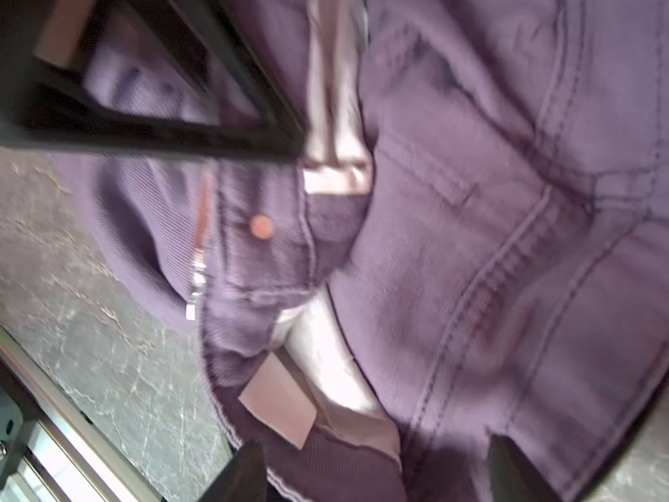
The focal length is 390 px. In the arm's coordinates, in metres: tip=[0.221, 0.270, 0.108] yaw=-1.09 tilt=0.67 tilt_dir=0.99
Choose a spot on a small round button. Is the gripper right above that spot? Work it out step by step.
Small round button: at (262, 227)
Where the gripper would land: (429, 407)
Offset right in the image ≈ -0.053 m
Offset up in the image ≈ 0.060 m
Image right, in the arm's axes = (cos(yaw), sin(yaw)) = (cos(-1.09), sin(-1.09)) = (0.462, -0.887)
Image up, in the arm's axes = (-sin(yaw), cos(yaw)) = (0.887, 0.462)
Move = offset right × image right + offset up × image up = -0.053 × (0.462, -0.887) + 0.060 × (0.887, 0.462) = (0.029, 0.075) m
New position = tip + move = (0.221, 0.270) + (0.029, 0.075) = (0.250, 0.345) m
Distance to move = √(0.029² + 0.075²) = 0.080 m
Lined up (within 0.02 m)? 0.080 ≥ 0.02, so no
